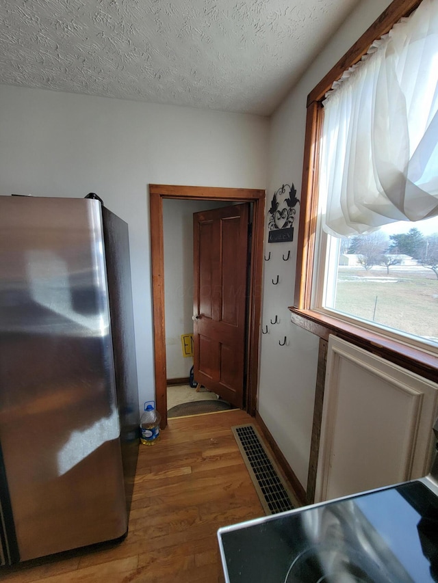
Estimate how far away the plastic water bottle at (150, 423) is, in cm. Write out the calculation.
Edges: (149, 401), (149, 445)
Physical span ≈ 36.1 cm
Span in the image = 445 - 401 = 44 px
Focal length ≈ 240 px
Depth = focal length * physical span / span in the image = 240 * 36.1 / 44 = 196.9 cm
